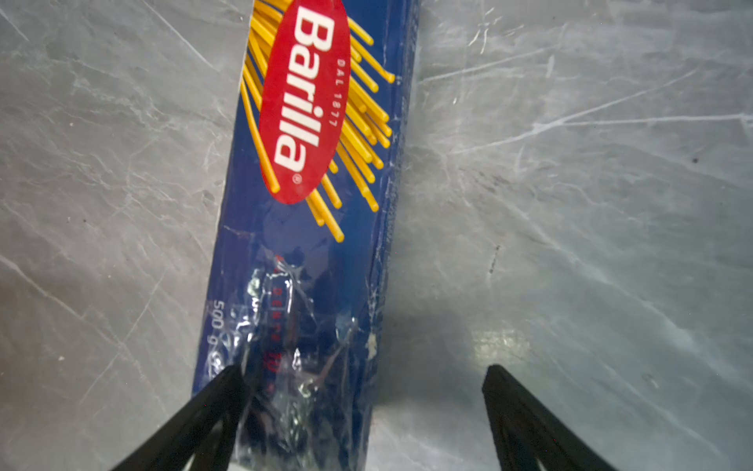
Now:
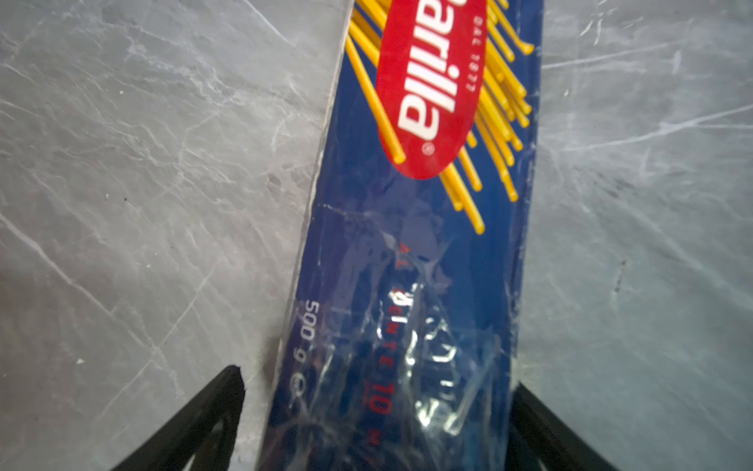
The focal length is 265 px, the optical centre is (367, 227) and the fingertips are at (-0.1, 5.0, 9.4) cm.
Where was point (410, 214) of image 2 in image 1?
[283, 231]
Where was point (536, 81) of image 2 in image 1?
[397, 106]
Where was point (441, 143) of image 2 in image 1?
[307, 173]
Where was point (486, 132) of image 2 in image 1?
[347, 158]
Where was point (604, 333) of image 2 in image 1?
[480, 307]
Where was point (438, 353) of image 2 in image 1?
[307, 332]
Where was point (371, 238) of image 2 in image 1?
[256, 251]
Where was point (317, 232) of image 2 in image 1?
[220, 248]
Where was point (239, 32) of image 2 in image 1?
[170, 61]
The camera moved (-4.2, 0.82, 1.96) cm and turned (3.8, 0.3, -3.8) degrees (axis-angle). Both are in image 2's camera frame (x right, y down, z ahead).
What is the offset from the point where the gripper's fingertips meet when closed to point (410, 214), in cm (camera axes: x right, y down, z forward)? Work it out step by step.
In image 1: (283, 231)
Lens distortion: small
With the camera's turn undone = (283, 231) rotated by (-3.8, -0.3, 3.8) degrees = (281, 243)
Shift in x = 281 - 410 = -129 px
Pixels from centre = 281 - 367 = -86 px
Depth = (focal length * move right - pixels from centre * move ahead) / shift = (265 * (-4.2) - (-86) * 1.96) / (-129) = (-1113 - (-168.56)) / (-129) = -944.44 / (-129) = 7.3 cm
Right of the camera = (x - centre x) * depth / focal length = (410 - 367) * 7.3 / 265 = 1.2 cm
Down from the camera = (y - centre y) * depth / focal length = (214 - 227) * 7.3 / 265 = -0.4 cm
From the fingertips = (right, down, depth) - fingertips = (1.2, -0.4, 7.3) - (-0.1, 5.0, 9.4) = (1.3, -5.4, -2.1) cm
Between the fingers? no
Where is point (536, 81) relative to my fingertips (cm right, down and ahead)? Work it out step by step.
In image 1: (397, 106)
Lens distortion: small
With the camera's turn undone = (397, 106) rotated by (-3.8, -0.3, 3.8) degrees = (402, 129)
Shift in x = 402 - 536 = -134 px
Pixels from centre = 402 - 367 = 35 px
Depth = (focal length * move right - pixels from centre * move ahead) / shift = (265 * (-4.2) - 35 * 1.96) / (-134) = (-1113 - 68.6) / (-134) = -1181.6 / (-134) = 8.8 cm
Right of the camera ~ 5.6 cm
Down from the camera ~ -4.6 cm
From the fingertips = (right, down, depth) - fingertips = (5.6, -4.6, 8.8) - (-0.1, 5.0, 9.4) = (5.7, -9.6, -0.6) cm
Between the fingers? no
